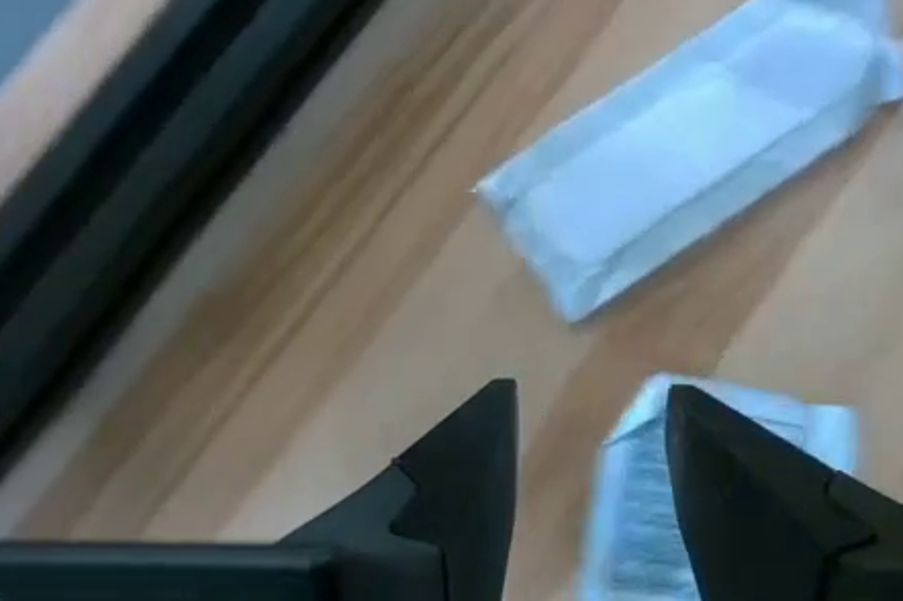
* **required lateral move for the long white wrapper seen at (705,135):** right
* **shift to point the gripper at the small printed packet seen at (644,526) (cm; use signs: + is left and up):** [-0.9, -2.8]
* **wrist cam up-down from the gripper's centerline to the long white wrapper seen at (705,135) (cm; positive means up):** +4.2
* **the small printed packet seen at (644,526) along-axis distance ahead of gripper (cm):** 0.8
